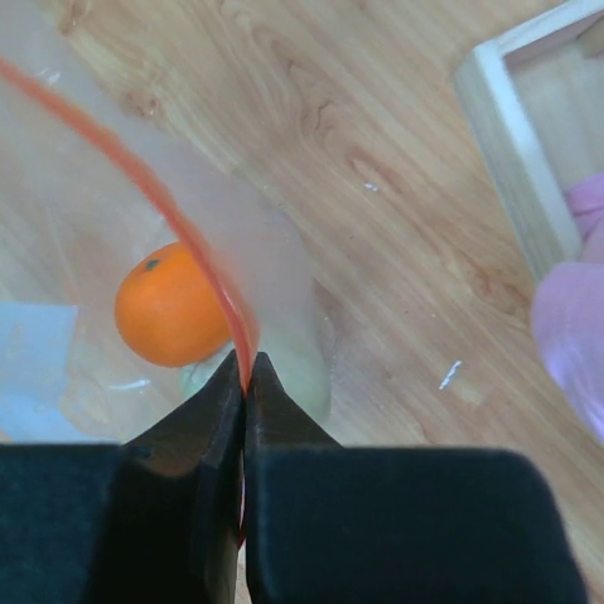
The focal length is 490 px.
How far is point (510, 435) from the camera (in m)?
0.377
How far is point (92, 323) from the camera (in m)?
0.384
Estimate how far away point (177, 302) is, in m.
0.267
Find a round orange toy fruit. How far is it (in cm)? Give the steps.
Position in the image: (168, 314)
Edge pixels: (138, 265), (196, 361)
Size in the image = √((196 − 138)² + (361 − 265)²) = 112 px
Real size ≈ 6.4 cm
Depth = focal length × real size ÷ size in the image = 490 × 6.4 ÷ 112 = 28.0 cm
